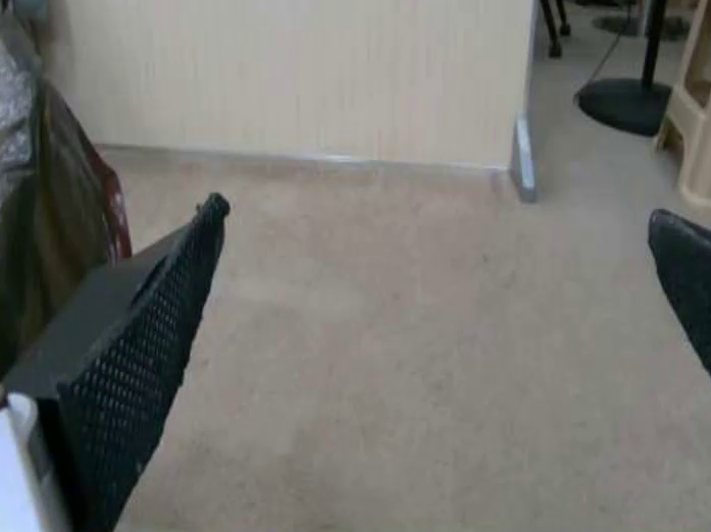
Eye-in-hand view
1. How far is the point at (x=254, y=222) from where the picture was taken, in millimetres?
The range from the camera to the point at (x=254, y=222) is 1013 millimetres.
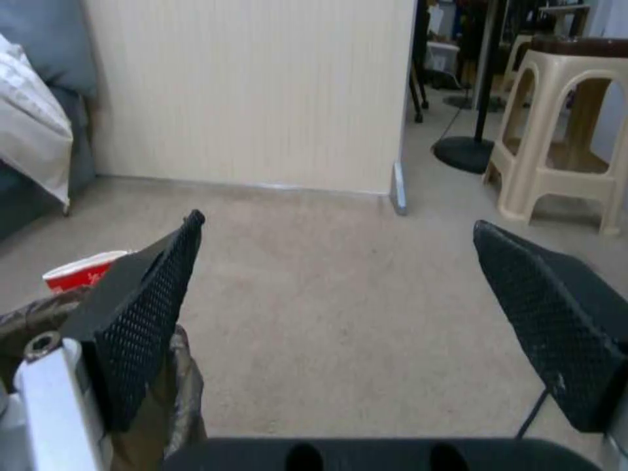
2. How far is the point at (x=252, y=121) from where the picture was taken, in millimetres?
The range from the camera to the point at (x=252, y=121) is 1149 millimetres.
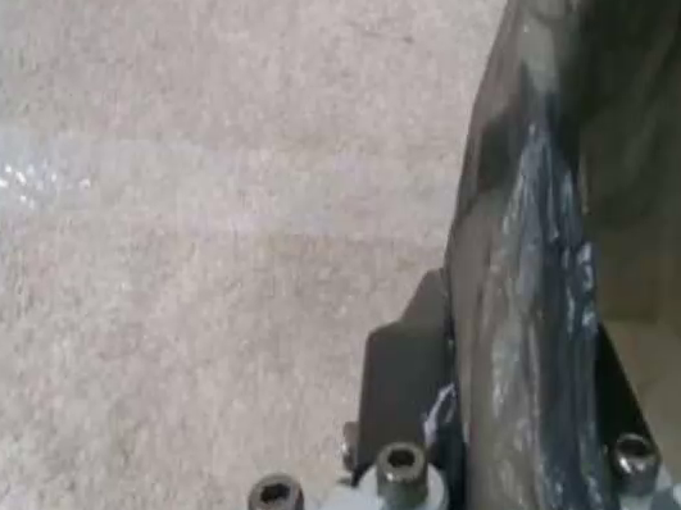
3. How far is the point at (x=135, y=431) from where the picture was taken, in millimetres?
The range from the camera to the point at (x=135, y=431) is 291 millimetres.
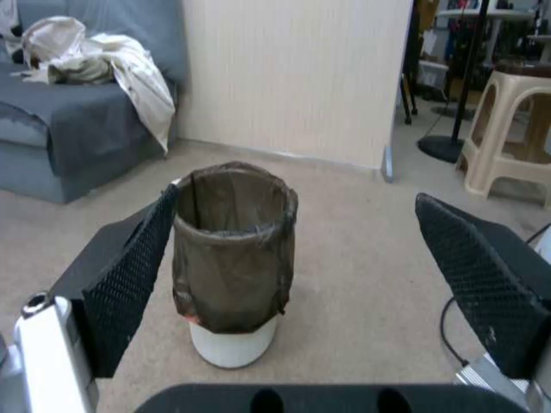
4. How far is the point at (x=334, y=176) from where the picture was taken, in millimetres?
The range from the camera to the point at (x=334, y=176) is 1351 millimetres.
